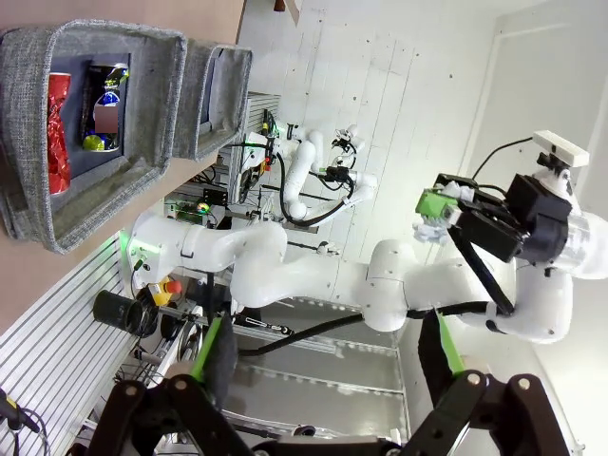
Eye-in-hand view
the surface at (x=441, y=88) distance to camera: 3098 millimeters
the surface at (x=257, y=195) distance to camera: 2439 millimeters
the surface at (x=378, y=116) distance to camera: 3315 millimeters
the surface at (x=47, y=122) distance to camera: 244 millimeters
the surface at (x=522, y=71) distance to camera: 2295 millimeters
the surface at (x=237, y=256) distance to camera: 839 millimeters
